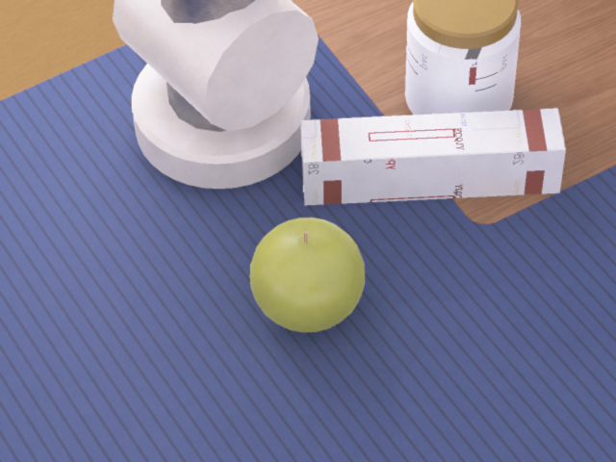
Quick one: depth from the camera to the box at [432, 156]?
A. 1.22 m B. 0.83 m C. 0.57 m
A
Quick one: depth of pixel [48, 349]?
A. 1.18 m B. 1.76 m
A
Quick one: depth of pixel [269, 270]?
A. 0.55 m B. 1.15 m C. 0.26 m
B
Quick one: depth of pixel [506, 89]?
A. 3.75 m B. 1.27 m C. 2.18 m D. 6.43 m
B
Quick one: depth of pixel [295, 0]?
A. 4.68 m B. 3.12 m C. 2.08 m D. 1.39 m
D
